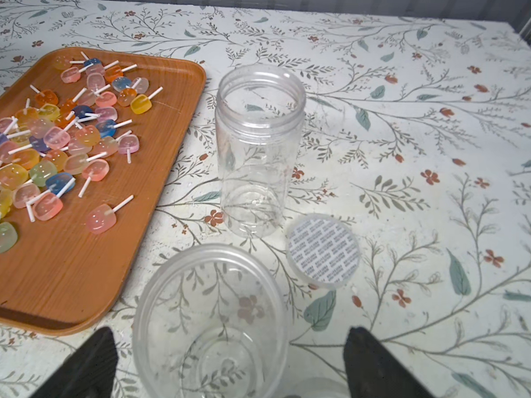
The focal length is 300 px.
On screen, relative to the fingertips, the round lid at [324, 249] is higher.
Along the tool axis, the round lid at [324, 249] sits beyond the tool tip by 12 cm.
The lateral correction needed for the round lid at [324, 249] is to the right.
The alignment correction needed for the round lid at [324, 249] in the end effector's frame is 7 cm to the right and 6 cm down.
